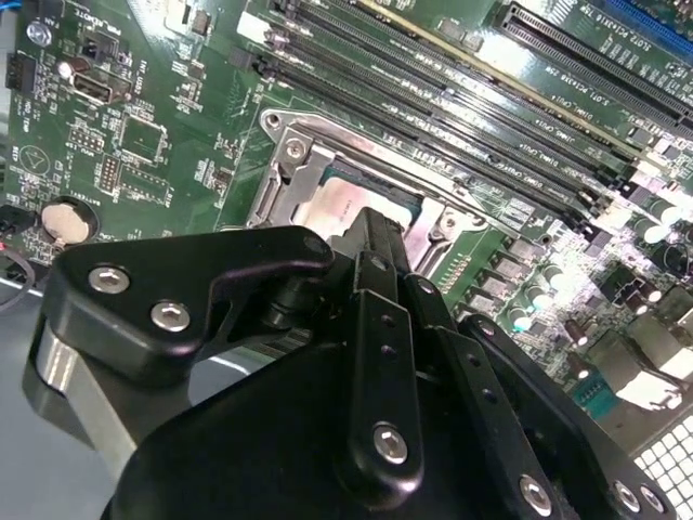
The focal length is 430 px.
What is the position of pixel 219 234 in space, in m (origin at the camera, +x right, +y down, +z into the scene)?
(-0.028, -0.005, 0.095)

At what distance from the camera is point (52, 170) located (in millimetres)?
181

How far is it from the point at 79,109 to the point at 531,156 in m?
0.180

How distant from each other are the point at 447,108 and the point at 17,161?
0.179 metres

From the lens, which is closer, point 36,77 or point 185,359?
point 185,359

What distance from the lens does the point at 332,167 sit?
17.1 cm

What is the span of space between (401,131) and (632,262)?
0.405ft

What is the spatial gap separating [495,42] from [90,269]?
148 mm

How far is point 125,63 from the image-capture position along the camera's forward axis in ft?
0.523

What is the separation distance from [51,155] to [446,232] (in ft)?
0.558

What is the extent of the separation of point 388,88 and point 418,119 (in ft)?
0.054

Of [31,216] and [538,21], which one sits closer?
[538,21]

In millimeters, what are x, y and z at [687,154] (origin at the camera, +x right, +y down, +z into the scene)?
(136, -41, 169)

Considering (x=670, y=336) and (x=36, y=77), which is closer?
(x=36, y=77)

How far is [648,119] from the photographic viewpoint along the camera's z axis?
16.0cm

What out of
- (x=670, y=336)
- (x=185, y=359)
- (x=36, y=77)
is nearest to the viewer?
(x=185, y=359)

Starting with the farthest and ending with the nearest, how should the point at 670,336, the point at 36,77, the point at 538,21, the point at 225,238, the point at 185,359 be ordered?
the point at 670,336
the point at 36,77
the point at 538,21
the point at 225,238
the point at 185,359

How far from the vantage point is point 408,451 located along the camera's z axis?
63mm

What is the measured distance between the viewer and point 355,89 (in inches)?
6.27

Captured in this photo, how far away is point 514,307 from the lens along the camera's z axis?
0.206 meters

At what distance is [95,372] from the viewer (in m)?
0.067

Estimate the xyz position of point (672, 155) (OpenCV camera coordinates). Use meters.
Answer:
(0.130, -0.041, 0.168)

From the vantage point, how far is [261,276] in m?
0.094
